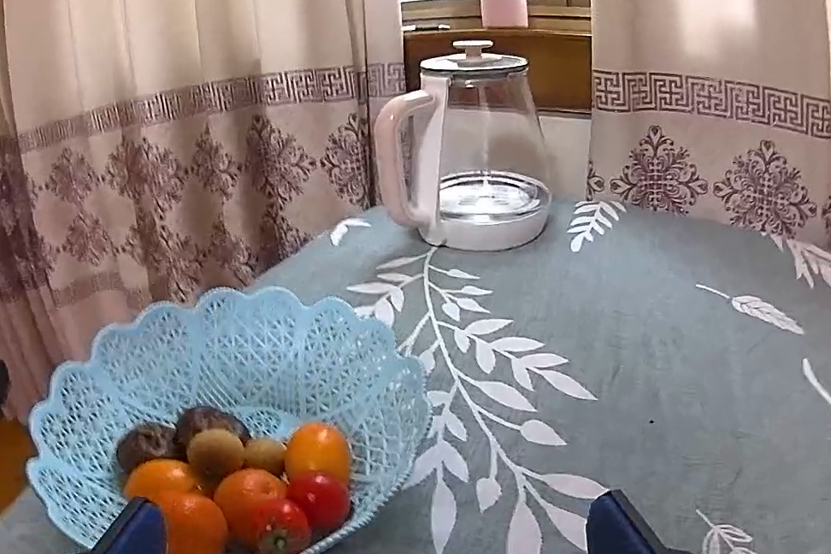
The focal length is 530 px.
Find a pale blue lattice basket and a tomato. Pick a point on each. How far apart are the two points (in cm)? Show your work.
Pale blue lattice basket: at (264, 357), depth ≈ 35.2 cm
Tomato: at (317, 492), depth ≈ 23.4 cm
Gap in the image plane ≈ 7.7 cm
Depth gap = 35.2 - 23.4 = 11.8 cm
Straight-line distance = √(gap in the image plane² + depth gap²) = √(7.7² + 11.8²) = 14.1 cm
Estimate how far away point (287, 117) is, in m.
0.73
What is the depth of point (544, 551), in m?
0.24
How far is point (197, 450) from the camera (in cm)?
25.1
